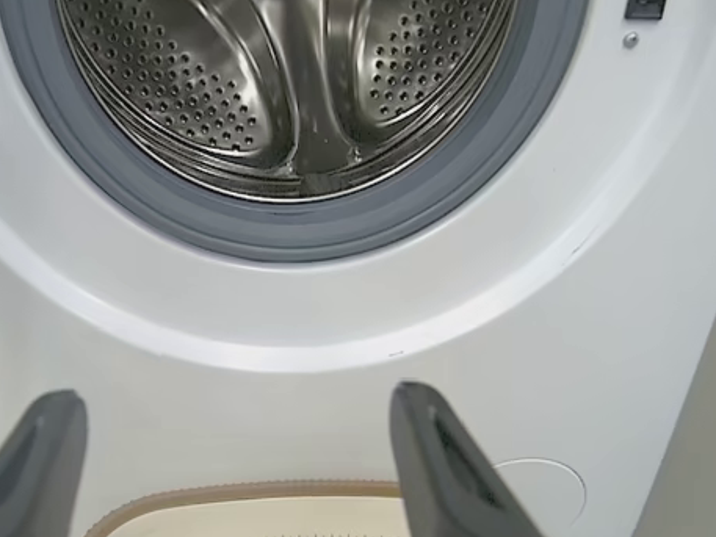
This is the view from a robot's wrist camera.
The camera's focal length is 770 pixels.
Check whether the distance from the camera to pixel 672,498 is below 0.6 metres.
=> no
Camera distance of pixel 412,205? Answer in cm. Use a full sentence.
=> The depth of pixel 412,205 is 49.3 centimetres.
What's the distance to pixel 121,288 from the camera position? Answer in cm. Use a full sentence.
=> In camera coordinates, pixel 121,288 has a depth of 49.3 centimetres.
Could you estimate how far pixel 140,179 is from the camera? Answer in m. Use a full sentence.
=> In this image, the depth of pixel 140,179 is roughly 0.459 metres.
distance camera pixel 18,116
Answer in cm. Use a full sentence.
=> Pixel 18,116 is at a depth of 42.8 centimetres.
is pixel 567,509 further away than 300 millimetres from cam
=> yes
